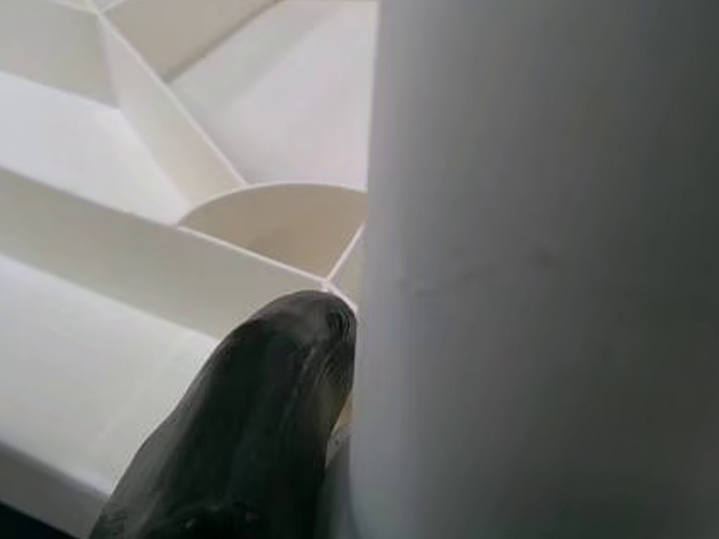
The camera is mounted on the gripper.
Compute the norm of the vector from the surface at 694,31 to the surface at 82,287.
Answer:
13.0 cm
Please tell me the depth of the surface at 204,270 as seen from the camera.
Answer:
13.2 cm
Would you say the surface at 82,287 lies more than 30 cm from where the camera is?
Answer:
nope
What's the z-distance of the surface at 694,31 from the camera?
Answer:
4.0 cm
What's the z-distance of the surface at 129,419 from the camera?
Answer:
12.2 cm
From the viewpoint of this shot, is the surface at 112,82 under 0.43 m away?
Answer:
yep
